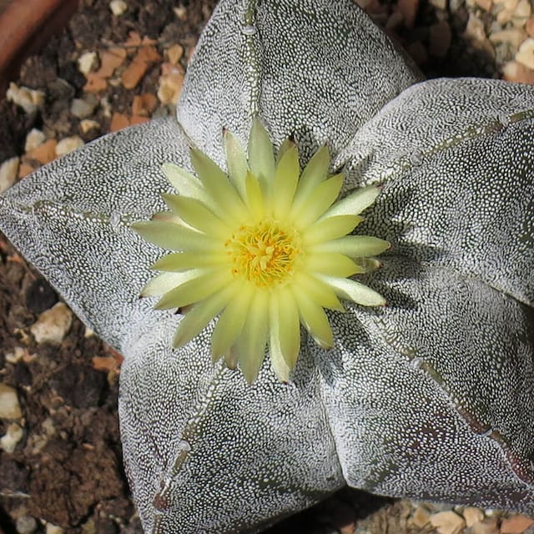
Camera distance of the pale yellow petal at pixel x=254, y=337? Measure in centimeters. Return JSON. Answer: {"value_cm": 23}
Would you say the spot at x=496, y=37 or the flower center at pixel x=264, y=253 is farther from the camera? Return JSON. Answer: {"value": "spot at x=496, y=37"}
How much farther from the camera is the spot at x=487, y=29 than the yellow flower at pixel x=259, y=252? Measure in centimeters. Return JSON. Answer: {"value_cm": 11}
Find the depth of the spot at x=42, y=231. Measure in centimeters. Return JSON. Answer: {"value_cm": 26}
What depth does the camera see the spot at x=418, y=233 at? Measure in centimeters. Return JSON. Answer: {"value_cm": 24}
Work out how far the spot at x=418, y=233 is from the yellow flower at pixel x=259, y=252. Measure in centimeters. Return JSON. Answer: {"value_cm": 4}
